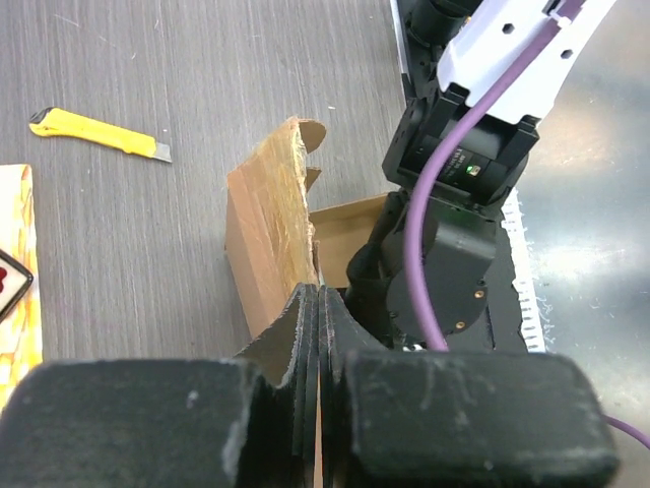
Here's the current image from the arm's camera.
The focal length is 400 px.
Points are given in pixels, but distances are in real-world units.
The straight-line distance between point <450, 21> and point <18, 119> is 0.489 m.
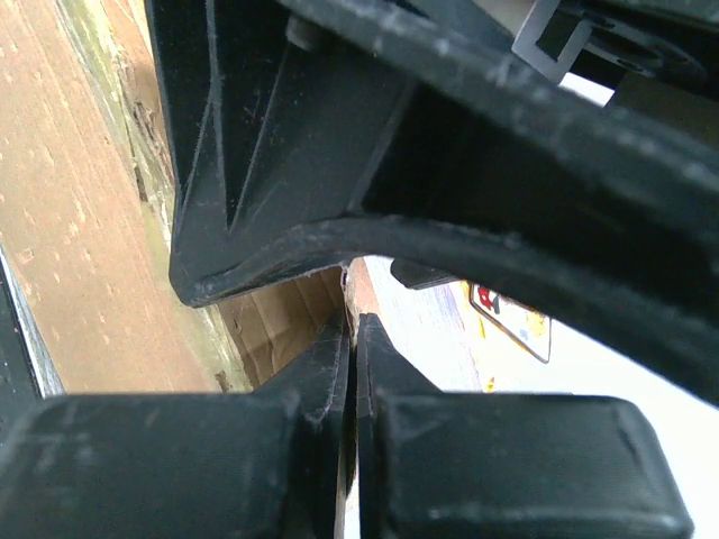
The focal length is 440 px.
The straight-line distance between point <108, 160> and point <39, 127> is 0.033 m.
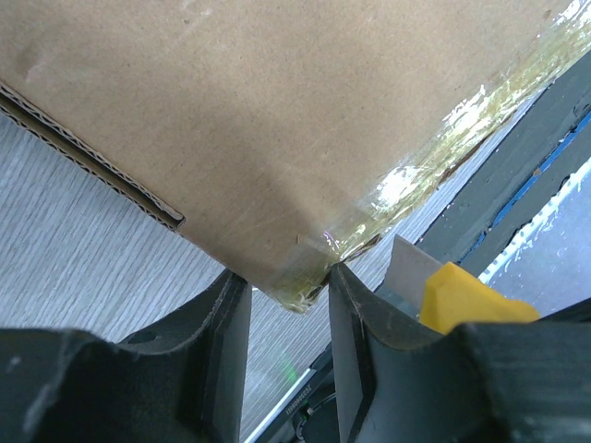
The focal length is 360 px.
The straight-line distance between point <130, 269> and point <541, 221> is 0.331 m.
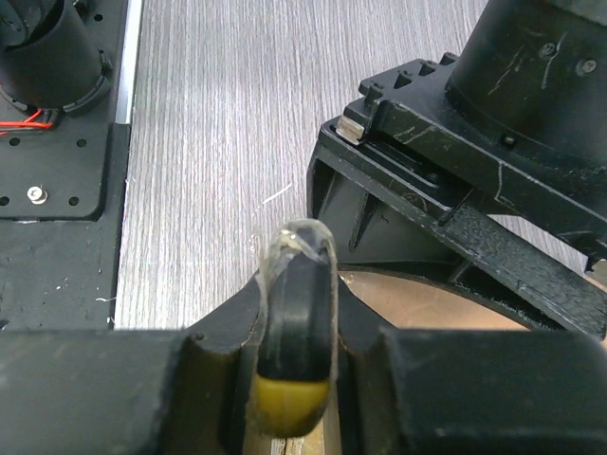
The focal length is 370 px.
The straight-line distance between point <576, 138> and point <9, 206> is 0.284 m.
